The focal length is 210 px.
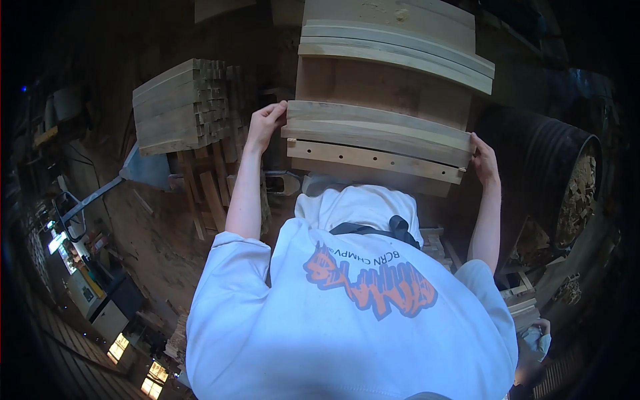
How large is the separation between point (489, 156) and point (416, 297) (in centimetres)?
40.2

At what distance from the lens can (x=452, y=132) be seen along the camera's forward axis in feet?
1.289

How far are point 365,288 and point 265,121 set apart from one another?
0.374 metres

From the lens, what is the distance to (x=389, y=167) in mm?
468

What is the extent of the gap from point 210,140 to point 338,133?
579mm

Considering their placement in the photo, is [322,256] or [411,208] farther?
[411,208]

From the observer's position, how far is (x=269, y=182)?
4.613ft

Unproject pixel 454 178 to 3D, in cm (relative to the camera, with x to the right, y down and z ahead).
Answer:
(34.2, -5.9, 44.8)

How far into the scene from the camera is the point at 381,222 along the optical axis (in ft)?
1.372

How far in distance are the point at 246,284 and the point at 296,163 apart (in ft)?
1.167

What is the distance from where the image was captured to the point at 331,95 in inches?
17.62

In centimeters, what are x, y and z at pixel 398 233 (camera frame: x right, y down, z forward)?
(16.0, 6.6, 40.0)

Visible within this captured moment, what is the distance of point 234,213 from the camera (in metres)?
0.387

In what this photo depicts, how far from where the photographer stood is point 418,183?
0.509m

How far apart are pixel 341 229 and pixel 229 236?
222 millimetres

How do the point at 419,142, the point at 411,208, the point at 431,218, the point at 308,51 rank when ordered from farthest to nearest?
1. the point at 431,218
2. the point at 411,208
3. the point at 419,142
4. the point at 308,51

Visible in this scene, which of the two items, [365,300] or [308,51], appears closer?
[365,300]

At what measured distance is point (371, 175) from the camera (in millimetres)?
515

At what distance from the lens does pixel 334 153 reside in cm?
47.2

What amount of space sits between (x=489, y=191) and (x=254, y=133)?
558 mm

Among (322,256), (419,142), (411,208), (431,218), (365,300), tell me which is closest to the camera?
(365,300)

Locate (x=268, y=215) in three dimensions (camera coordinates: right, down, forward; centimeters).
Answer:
(-34.5, 8.8, 131.0)

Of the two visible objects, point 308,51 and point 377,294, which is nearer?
point 377,294
